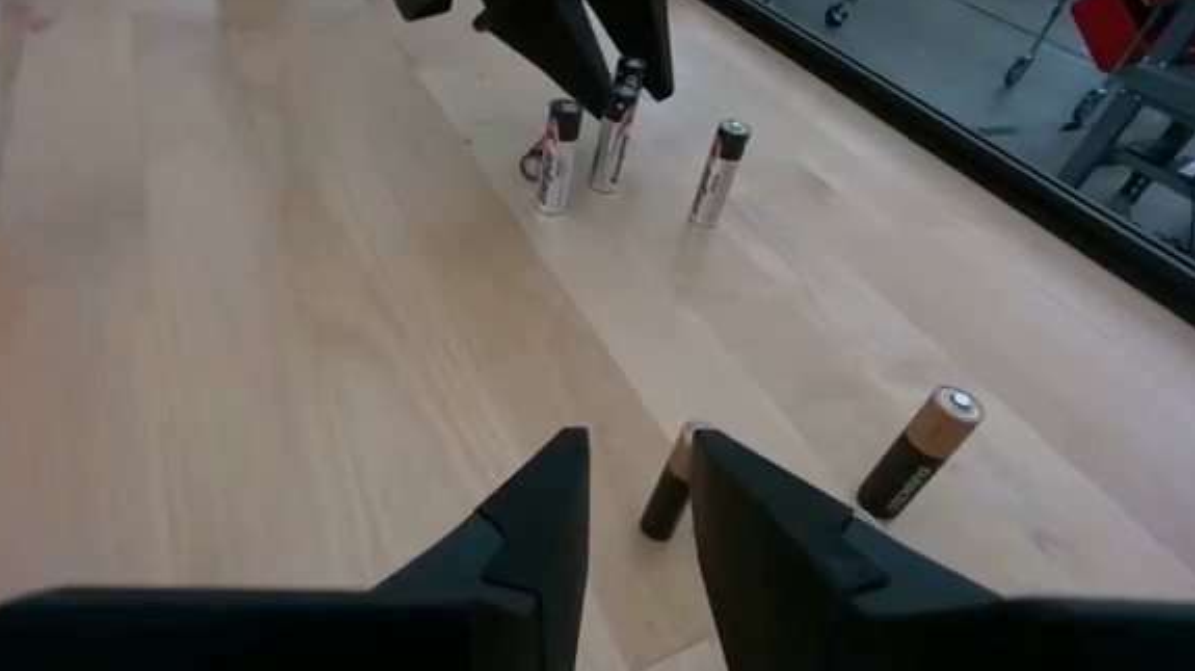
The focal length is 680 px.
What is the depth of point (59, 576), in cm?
15.1
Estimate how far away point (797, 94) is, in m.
0.45
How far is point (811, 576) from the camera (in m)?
0.06
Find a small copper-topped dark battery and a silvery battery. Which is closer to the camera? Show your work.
Small copper-topped dark battery: at (946, 420), depth ≈ 17.6 cm
Silvery battery: at (734, 131), depth ≈ 28.1 cm
Depths: 17.6 < 28.1
Closer: small copper-topped dark battery
